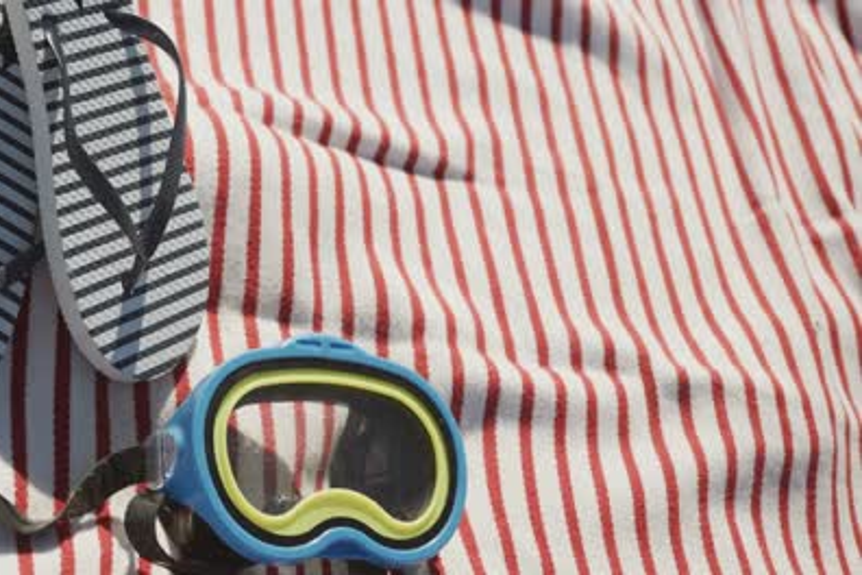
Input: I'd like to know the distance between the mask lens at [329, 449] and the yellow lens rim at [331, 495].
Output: Measured in 3D, the distance from the mask lens at [329, 449] to the yellow lens rim at [331, 495] is 0.03 meters.
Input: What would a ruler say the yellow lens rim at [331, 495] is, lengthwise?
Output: Taking its longest dimension, the yellow lens rim at [331, 495] measures about 0.14 meters.
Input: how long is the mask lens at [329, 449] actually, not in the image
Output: Based on the photo, the length of the mask lens at [329, 449] is estimated at 0.12 meters.
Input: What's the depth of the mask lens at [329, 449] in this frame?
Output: The mask lens at [329, 449] sits 1.25 meters from the camera.
